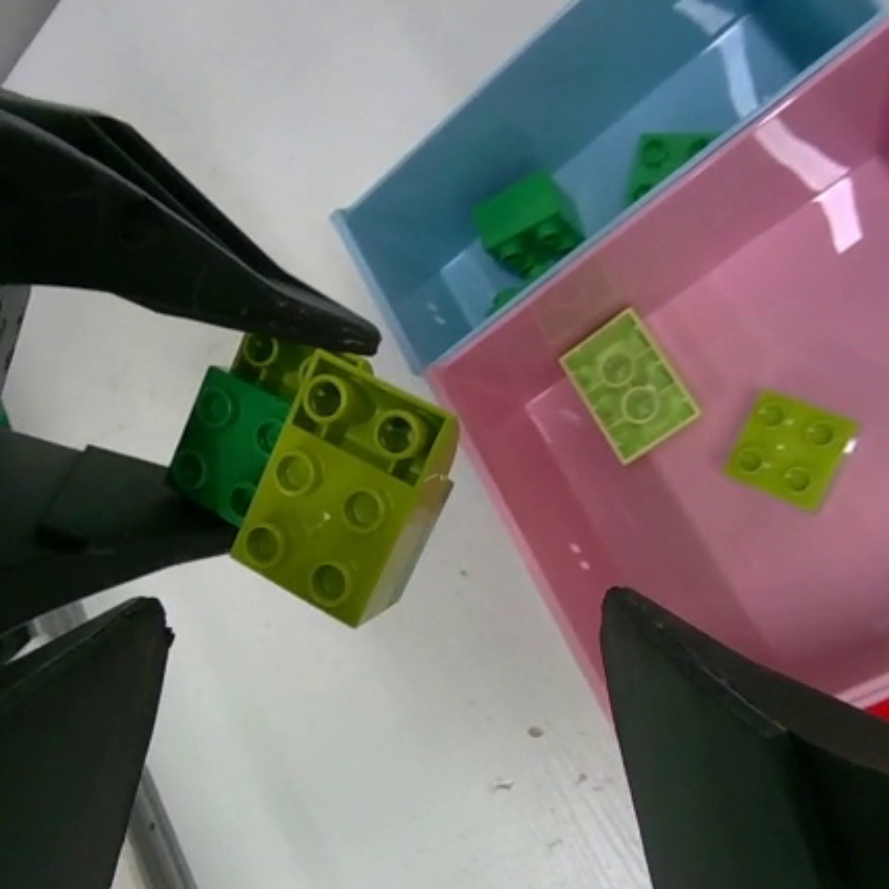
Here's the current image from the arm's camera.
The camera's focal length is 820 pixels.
Reading across the image the way English is read, which one comes later, the green brick seen at [640, 403] or the yellow-green lego seen at [354, 487]? the green brick
If you subtract the horizontal image position of the green brick seen at [640, 403] from that of the yellow-green lego seen at [354, 487], measured from the left edge, is the result positive? no
